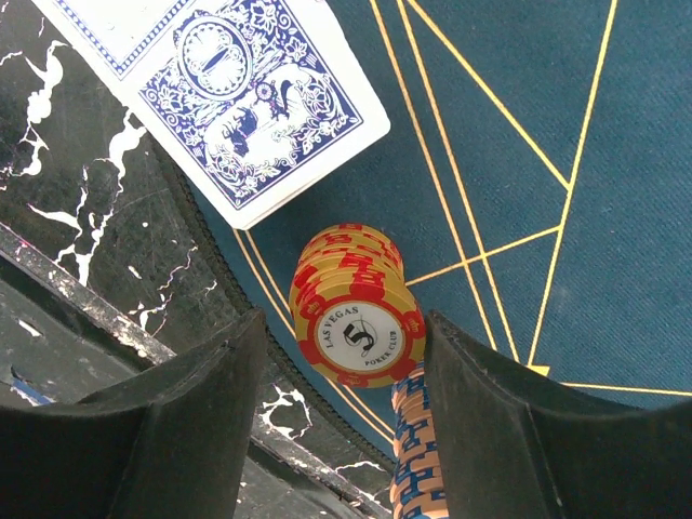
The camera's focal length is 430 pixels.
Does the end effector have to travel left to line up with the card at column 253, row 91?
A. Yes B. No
A.
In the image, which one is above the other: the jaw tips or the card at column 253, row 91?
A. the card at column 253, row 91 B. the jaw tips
A.
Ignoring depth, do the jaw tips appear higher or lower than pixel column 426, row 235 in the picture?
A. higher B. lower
B.
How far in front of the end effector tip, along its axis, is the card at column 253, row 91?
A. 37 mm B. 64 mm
A.
